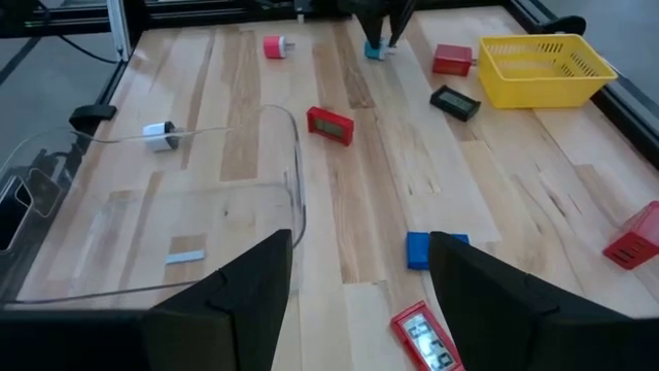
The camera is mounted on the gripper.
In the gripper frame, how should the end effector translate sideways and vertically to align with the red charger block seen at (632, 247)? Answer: The gripper should go 11.0 inches to the right and 4.3 inches down.
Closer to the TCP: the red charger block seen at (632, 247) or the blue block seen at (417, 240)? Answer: The closer one is the blue block.
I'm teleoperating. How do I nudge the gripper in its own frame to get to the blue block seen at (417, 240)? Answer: The fingertips will meet the blue block seen at (417, 240) after a gripper-frame move of 3.1 inches to the right, 4.5 inches down and 8.0 inches forward.
